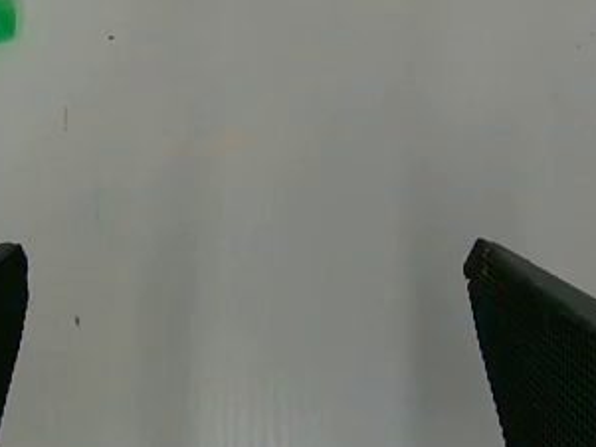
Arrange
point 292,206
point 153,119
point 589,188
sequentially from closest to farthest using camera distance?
point 589,188 < point 292,206 < point 153,119

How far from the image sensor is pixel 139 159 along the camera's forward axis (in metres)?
0.34

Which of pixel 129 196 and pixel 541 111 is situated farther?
pixel 129 196

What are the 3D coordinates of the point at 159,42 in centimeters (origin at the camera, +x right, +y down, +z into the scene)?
(-6.6, -8.6, 35.9)

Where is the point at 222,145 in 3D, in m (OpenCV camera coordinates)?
(-0.033, -0.034, 0.336)

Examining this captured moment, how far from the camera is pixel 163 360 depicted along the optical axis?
0.32 m

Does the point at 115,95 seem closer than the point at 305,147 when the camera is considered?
No

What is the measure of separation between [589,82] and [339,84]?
0.10 meters

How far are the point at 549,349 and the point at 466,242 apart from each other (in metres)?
0.19

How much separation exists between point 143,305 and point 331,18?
150 millimetres

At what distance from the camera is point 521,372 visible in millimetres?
126

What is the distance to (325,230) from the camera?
1.032ft

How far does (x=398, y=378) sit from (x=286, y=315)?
49 millimetres

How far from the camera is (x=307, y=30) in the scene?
0.34m

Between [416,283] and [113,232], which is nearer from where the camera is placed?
[416,283]

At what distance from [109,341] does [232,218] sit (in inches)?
2.83

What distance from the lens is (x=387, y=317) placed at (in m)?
0.30

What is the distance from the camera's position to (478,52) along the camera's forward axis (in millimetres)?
321

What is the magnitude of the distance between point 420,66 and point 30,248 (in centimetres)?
18.9

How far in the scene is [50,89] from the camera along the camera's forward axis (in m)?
0.36

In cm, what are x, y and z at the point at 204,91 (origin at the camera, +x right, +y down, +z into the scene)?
(-4.2, -6.0, 34.5)

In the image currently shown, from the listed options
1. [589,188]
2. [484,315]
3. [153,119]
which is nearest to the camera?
[484,315]

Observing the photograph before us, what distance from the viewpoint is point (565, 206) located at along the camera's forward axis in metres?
0.30
